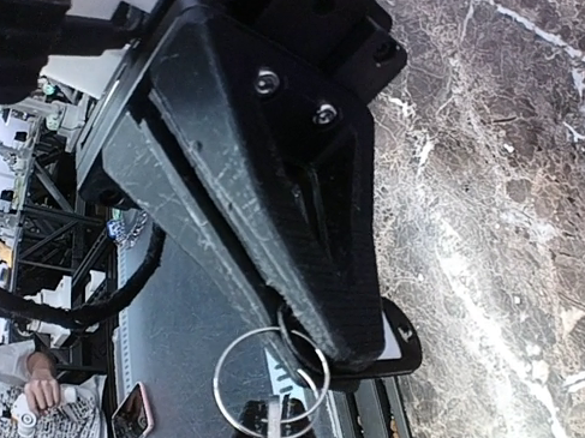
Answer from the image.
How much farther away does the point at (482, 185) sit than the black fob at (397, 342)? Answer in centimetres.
15.5

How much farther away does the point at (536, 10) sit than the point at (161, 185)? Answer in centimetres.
14.2

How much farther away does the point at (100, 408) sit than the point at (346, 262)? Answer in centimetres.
70.6

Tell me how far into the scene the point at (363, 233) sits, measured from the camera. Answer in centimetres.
9.5

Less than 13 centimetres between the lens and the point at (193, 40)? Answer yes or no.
Yes

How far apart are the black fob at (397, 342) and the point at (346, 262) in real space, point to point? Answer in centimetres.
2.5

